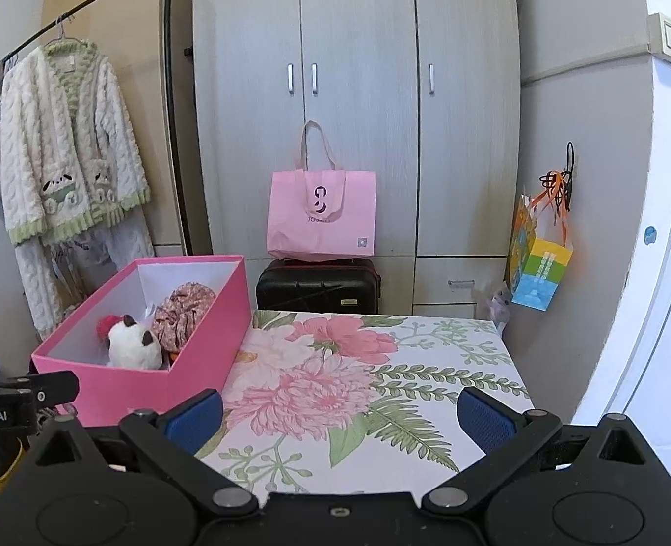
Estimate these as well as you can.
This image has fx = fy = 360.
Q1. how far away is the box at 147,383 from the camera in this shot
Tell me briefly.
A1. Maybe 29.2 cm.

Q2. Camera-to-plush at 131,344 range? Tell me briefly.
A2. 38.1 cm, roughly.

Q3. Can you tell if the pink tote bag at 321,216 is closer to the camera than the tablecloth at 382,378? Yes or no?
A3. No

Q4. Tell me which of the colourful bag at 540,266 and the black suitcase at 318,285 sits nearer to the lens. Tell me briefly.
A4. Should be the colourful bag.

